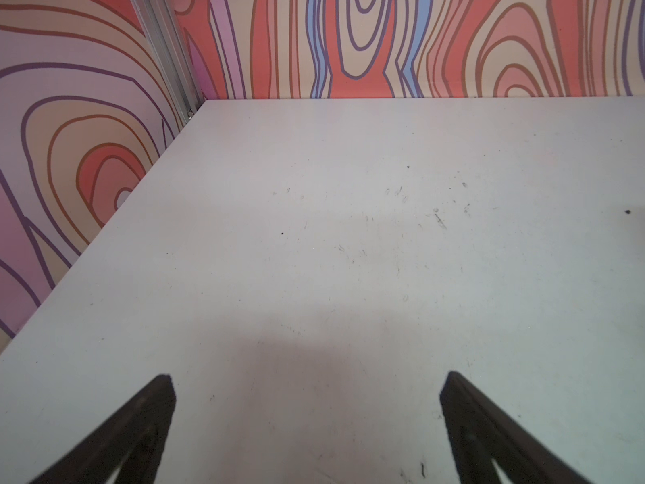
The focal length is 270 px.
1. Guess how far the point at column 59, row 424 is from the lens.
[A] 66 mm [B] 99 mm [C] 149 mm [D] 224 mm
[C]
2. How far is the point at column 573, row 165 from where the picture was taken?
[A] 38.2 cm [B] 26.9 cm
[B]
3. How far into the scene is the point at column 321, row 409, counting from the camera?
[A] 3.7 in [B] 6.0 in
[B]
